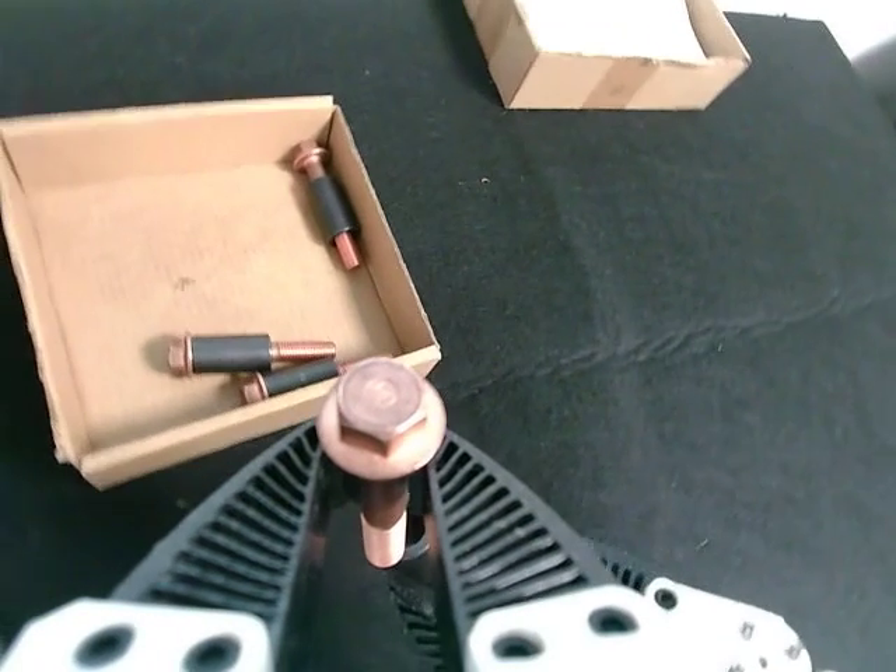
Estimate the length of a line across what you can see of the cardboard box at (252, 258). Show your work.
True span ≈ 16.0 cm
Edges: (27, 310), (387, 227)
Apparent span = √((387 - 27)² + (310 - 227)²) = 369 px
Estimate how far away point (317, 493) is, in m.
0.104
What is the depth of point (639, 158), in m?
0.466
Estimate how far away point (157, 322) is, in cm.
30.1
